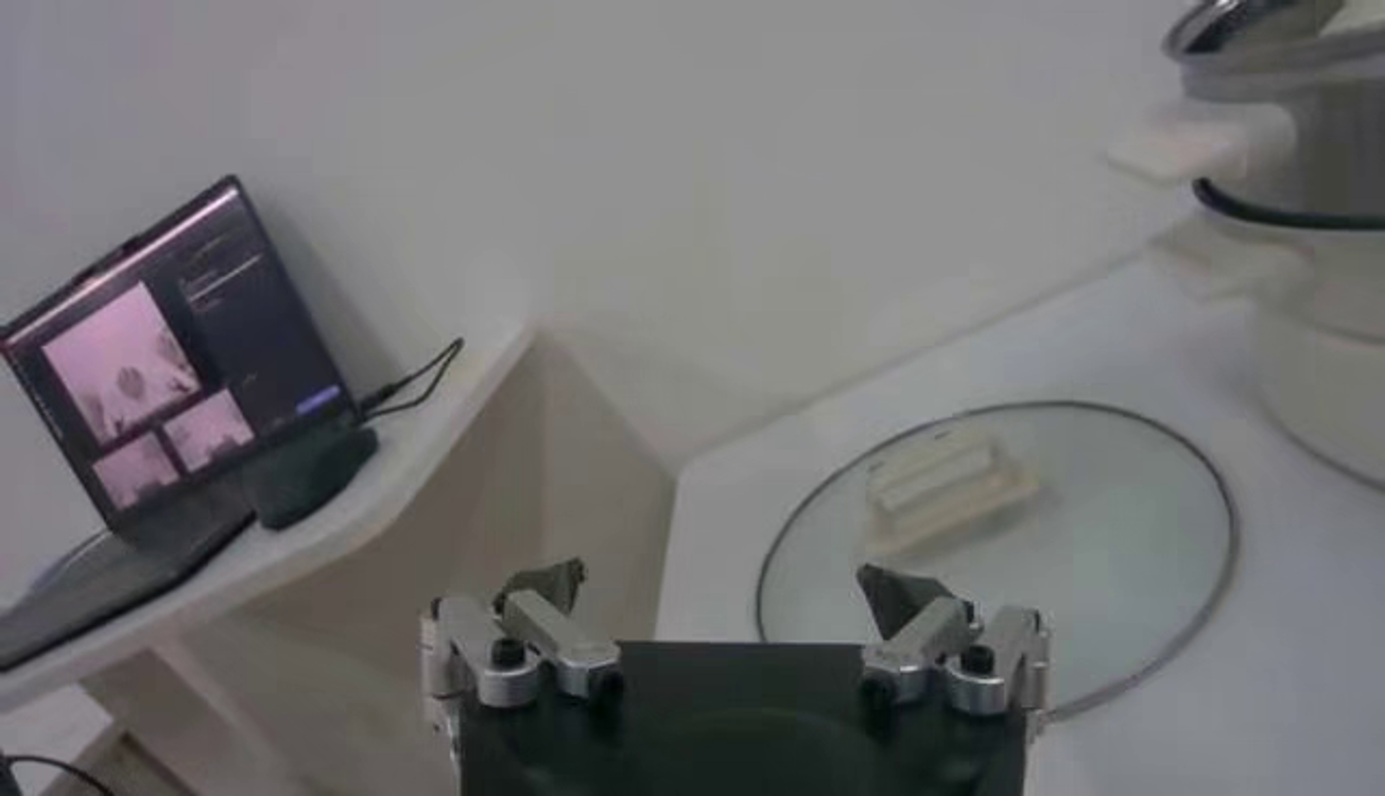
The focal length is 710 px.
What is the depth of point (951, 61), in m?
0.579
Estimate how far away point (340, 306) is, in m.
0.714
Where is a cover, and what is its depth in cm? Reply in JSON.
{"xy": [1003, 535], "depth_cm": 42.9}
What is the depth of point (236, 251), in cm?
67.0
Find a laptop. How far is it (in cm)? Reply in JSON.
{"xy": [174, 357], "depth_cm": 71.1}
